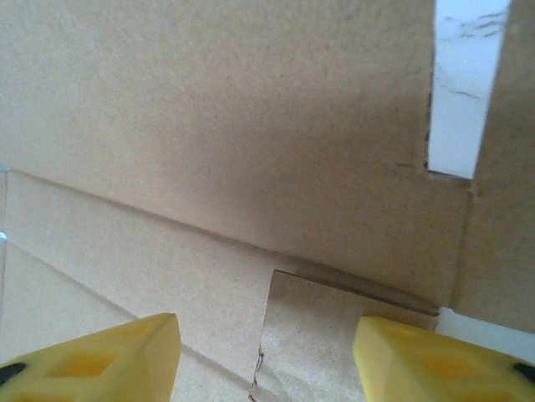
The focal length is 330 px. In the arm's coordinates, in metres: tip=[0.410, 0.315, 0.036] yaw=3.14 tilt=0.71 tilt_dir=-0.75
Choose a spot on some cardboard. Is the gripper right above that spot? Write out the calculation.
Cardboard: at (495, 288)
Where the gripper would land: (302, 313)
Error right in the image ≈ 0.053 m
Error up in the image ≈ 0.014 m
Image right, in the arm's axes = (cos(yaw), sin(yaw)) = (cos(3.14), sin(3.14)) = (-1.000, 0.002)
Image up, in the arm's axes = (-sin(yaw), cos(yaw)) = (-0.002, -1.000)
Move = error right × image right + error up × image up = 0.053 × (-1.000, 0.002) + 0.014 × (-0.002, -1.000) = (-0.053, -0.014) m
Goal = tip + move = (0.410, 0.315) + (-0.053, -0.014) = (0.357, 0.301) m
Length of the move = √((-0.053)² + (-0.014)²) = 0.055 m
Lined up (within 0.02 m)? 0.055 ≥ 0.02, so no
